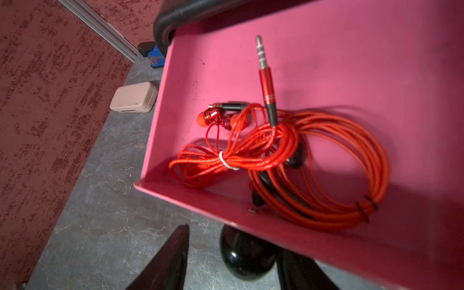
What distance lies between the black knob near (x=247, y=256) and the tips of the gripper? About 0.8 inches.
